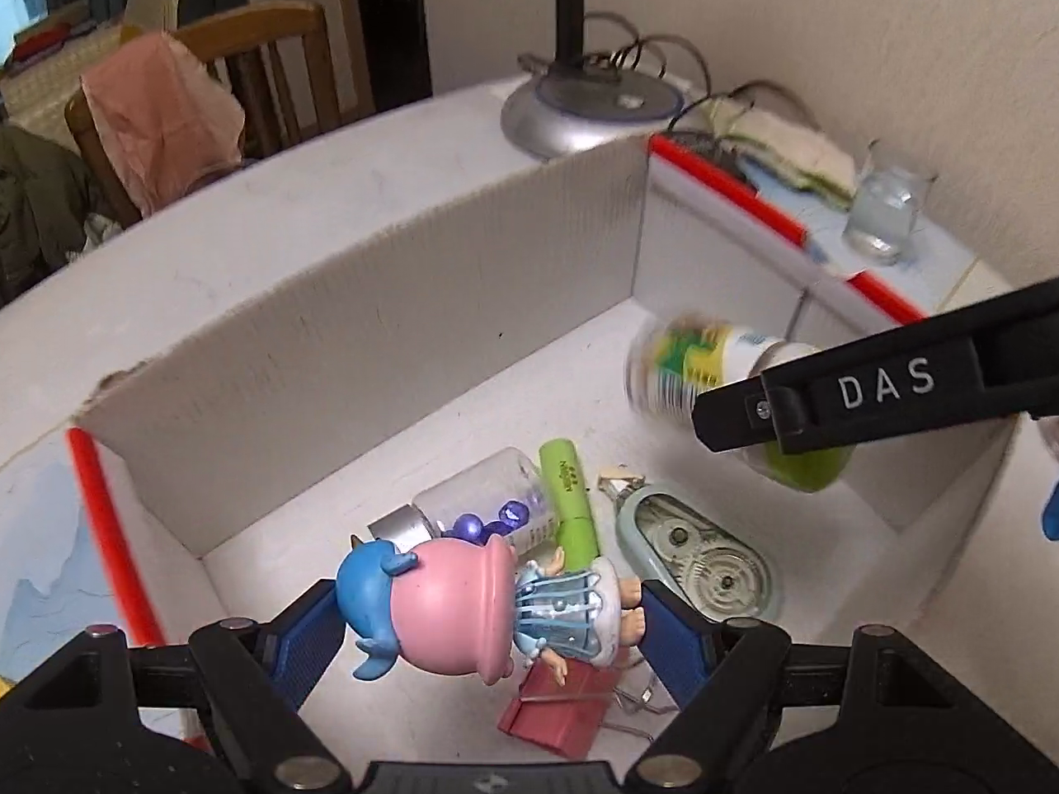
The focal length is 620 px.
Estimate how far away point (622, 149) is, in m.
0.259
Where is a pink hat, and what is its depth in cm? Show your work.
Location: (452, 606)
Edge pixels: (450, 674), (454, 538)
Span in pixels = √((454 - 450)² + (674 - 538)²) = 136 px
Real span ≈ 3.0 cm
Distance = focal length × real span / span in pixels = 620 × 3.0 / 136 = 13.7 cm
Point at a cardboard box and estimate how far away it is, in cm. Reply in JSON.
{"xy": [479, 326], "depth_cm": 28.7}
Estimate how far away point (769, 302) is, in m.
0.257
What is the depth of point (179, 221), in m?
0.431
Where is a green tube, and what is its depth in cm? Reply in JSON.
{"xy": [562, 472], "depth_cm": 26.4}
